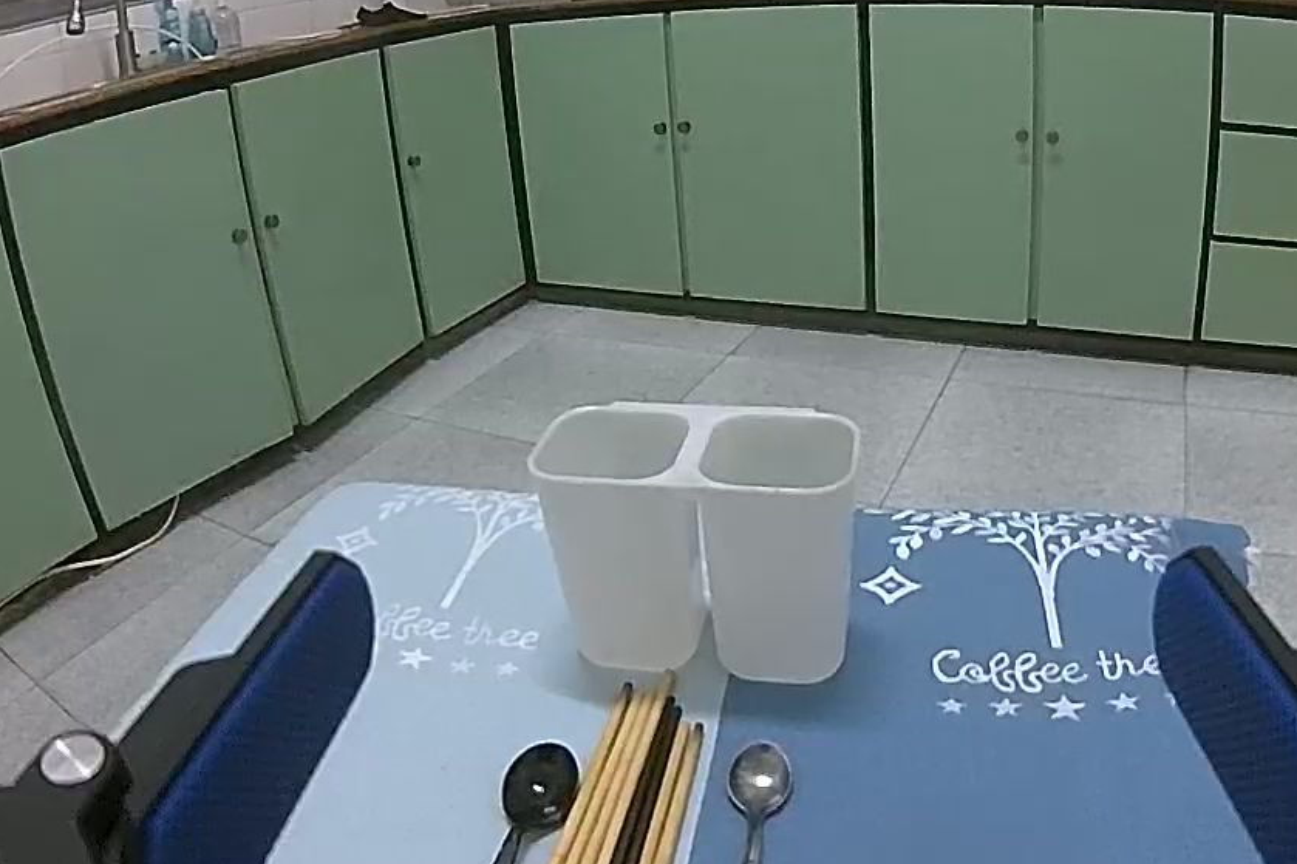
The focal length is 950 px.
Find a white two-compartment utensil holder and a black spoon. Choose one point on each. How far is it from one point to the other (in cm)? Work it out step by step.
White two-compartment utensil holder: pixel (654, 498), depth: about 41.7 cm
Black spoon: pixel (543, 776), depth: about 38.0 cm
Offset in the image plane: about 13.5 cm
Depth offset = 41.7 - 38.0 = 3.7 cm
Distance = sqrt(offset in the image plane^2 + depth offset^2) = sqrt(13.5^2 + 3.7^2) = 14.0 cm
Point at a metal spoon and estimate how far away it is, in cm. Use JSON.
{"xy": [758, 776], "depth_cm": 38.6}
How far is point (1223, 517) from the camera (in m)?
1.378
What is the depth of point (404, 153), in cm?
200.1
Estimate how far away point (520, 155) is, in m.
2.387
